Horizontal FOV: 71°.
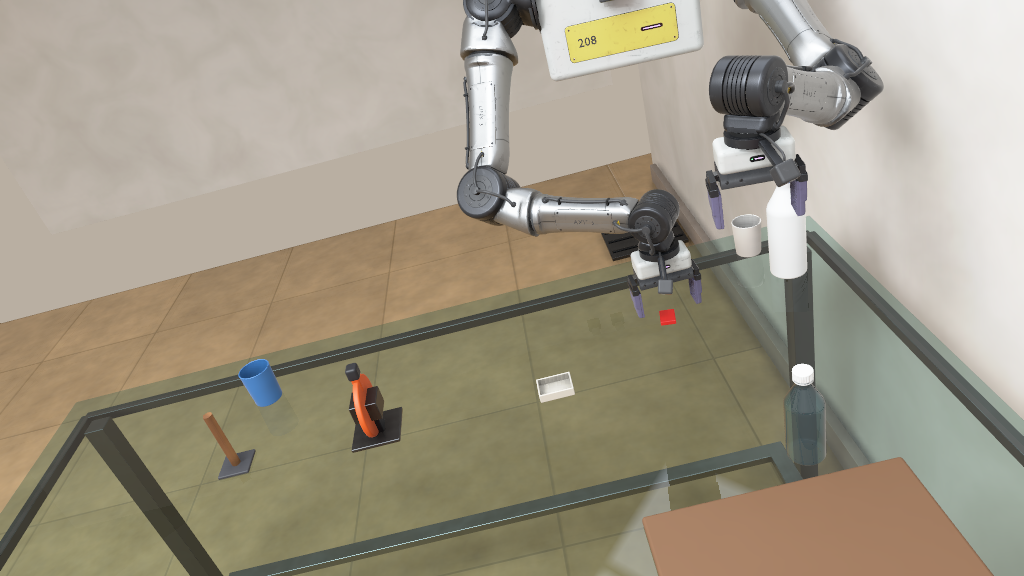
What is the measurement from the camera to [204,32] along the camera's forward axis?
467.9 centimetres

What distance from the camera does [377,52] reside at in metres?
4.833

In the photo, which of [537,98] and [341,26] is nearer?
[341,26]

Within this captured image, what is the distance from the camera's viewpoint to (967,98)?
3.491 feet

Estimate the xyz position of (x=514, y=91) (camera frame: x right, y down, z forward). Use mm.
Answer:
(18, -1378, 5043)

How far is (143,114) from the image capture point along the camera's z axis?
4910 millimetres

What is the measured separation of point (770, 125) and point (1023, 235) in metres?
0.443

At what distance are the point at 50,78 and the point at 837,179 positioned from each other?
5.047 meters

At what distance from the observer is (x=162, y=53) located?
472.2cm

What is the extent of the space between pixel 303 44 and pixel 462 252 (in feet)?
7.393

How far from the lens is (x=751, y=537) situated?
0.893 meters

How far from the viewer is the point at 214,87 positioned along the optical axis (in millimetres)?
4859

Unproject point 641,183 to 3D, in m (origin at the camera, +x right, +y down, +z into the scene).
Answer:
(0.654, -0.528, 3.631)

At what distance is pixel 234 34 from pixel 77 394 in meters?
2.604

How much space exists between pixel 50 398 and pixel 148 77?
247.6 centimetres

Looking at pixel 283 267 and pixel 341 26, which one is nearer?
pixel 283 267

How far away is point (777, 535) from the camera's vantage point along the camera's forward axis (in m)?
0.887

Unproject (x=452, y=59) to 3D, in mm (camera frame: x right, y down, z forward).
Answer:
(-405, -1556, 4897)

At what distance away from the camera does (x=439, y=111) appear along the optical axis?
16.634ft

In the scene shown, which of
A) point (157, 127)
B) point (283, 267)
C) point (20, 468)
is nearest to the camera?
point (20, 468)

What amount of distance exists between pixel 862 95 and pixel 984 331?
0.443 m

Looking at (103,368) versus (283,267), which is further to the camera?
(283,267)

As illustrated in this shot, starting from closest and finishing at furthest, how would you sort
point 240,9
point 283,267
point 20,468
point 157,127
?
point 20,468, point 283,267, point 240,9, point 157,127
